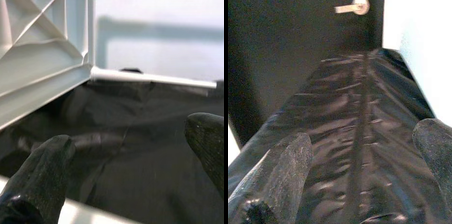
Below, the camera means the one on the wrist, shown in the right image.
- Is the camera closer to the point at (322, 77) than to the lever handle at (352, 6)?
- Yes
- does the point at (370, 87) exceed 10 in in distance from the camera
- Yes
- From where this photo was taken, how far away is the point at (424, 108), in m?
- Roughly 0.340 m.
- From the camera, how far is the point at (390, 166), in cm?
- It's about 23.5 cm away.
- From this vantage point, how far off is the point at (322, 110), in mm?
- 356 mm.
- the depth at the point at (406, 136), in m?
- Roughly 0.281 m from the viewpoint.
